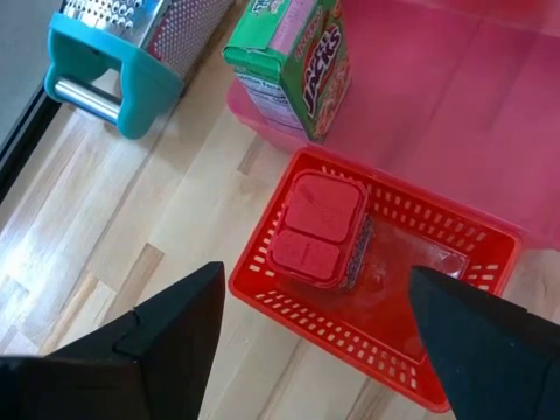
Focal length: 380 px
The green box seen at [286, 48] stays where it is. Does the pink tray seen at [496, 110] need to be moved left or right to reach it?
left
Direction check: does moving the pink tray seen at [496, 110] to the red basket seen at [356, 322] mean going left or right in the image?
left
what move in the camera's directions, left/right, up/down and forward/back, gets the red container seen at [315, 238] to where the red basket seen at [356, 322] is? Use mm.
right 36 millimetres, down 67 millimetres and forward 63 millimetres
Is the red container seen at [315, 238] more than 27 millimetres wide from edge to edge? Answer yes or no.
yes
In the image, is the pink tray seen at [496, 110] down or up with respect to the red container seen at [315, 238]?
up
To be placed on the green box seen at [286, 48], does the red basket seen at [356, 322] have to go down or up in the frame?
up
